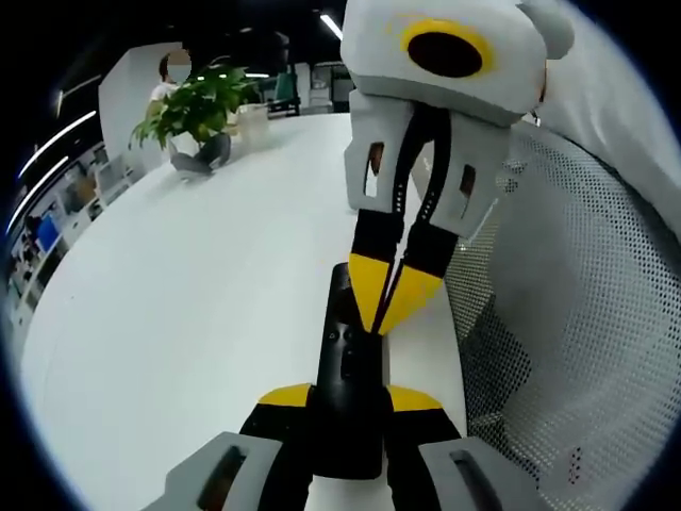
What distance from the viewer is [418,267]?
4.30 inches

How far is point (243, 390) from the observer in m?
0.122

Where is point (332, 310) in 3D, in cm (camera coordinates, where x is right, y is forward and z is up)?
(-1.4, 15.4, -2.5)

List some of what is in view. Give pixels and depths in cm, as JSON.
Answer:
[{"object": "green leafy potted plant", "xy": [197, 112], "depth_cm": 34.4}, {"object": "wide white table", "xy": [192, 309], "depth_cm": 16.4}]

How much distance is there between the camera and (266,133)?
19.43 inches

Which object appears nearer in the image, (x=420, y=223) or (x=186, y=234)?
(x=420, y=223)

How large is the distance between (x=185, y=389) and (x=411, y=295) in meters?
0.169

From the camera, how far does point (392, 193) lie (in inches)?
3.99

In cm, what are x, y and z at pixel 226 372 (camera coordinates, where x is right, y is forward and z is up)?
(-8.9, 12.9, -6.8)

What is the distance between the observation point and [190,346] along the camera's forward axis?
0.139 m

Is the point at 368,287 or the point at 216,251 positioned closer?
the point at 368,287

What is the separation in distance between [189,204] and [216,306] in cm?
27.6

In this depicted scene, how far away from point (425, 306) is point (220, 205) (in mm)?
321

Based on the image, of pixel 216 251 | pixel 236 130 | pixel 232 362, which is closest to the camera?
pixel 232 362

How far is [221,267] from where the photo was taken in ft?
0.660

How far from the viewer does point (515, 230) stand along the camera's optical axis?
6.49 inches

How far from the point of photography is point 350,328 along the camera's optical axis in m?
0.142

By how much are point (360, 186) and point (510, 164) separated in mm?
182
